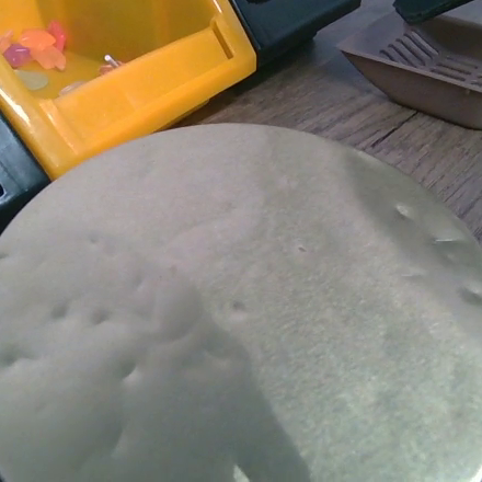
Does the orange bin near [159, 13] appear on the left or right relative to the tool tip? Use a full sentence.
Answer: The orange bin near [159, 13] is positioned to the gripper's left.
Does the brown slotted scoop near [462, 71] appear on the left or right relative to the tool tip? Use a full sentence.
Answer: The brown slotted scoop near [462, 71] is positioned to the gripper's right.
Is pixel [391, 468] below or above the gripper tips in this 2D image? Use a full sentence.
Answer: In the 2D image, pixel [391, 468] is below the gripper tips.
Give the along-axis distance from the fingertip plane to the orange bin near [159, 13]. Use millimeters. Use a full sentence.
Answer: Projected onto the approach axis, the distance from the fingertips to the orange bin near [159, 13] comes to 173 millimeters.
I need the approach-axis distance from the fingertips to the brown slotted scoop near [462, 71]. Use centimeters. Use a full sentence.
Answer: Only counting the approach direction, the brown slotted scoop near [462, 71] is forward of the fingertip plane by 21 centimeters.
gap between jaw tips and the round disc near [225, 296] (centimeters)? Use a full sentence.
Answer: The distance from the fingertips to the round disc near [225, 296] is 4 centimeters.
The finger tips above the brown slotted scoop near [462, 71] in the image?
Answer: No.
